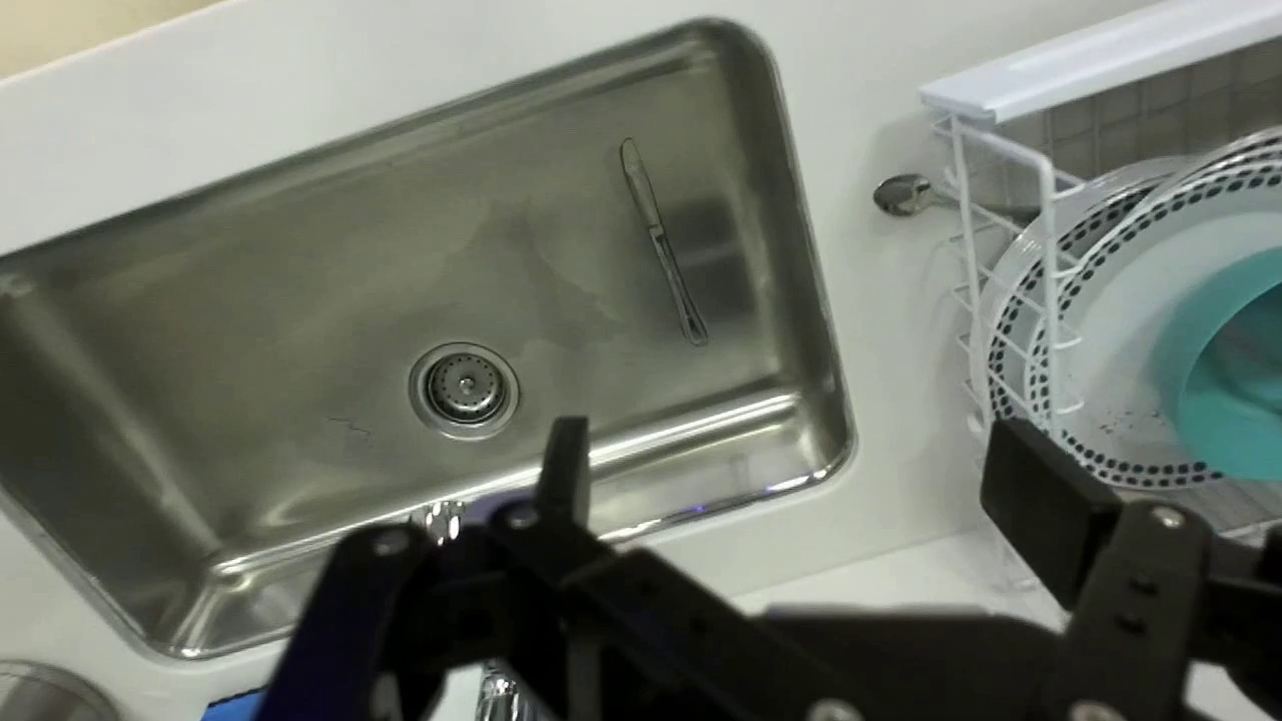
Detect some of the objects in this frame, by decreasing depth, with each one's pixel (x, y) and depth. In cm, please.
1. metal sink strainer: [462, 391]; 78.7 cm
2. stainless steel sink: [201, 393]; 75.6 cm
3. white wire dish rack: [1033, 126]; 55.7 cm
4. metal spoon: [900, 195]; 55.6 cm
5. white plate: [1011, 299]; 54.6 cm
6. teal bowl: [1216, 366]; 53.7 cm
7. white plate: [1129, 285]; 51.7 cm

